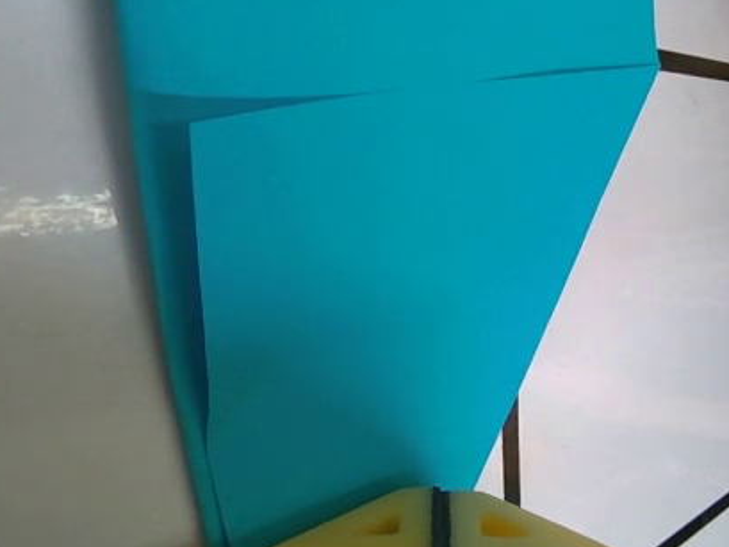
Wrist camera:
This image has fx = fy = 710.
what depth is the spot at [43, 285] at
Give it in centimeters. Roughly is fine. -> around 7cm
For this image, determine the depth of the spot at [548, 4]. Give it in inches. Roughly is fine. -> around 4in
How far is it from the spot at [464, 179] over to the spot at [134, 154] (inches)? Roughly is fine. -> around 2in
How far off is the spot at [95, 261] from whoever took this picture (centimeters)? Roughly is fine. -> around 7cm
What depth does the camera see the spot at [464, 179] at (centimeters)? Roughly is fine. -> around 10cm
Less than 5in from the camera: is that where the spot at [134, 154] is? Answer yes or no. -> yes
